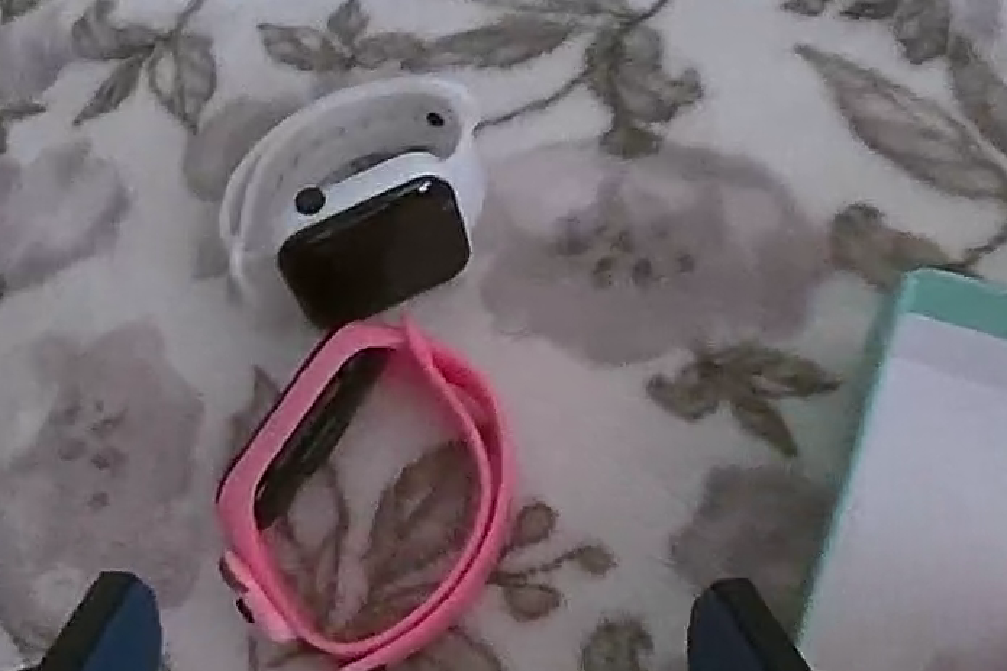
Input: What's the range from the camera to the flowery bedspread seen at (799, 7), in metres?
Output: Close to 0.200 metres.
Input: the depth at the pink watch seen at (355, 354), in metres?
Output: Approximately 0.161 metres.
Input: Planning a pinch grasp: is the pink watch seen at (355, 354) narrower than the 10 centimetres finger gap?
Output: Yes
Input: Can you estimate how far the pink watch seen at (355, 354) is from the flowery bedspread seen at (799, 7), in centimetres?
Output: It comes to 14.4 centimetres.
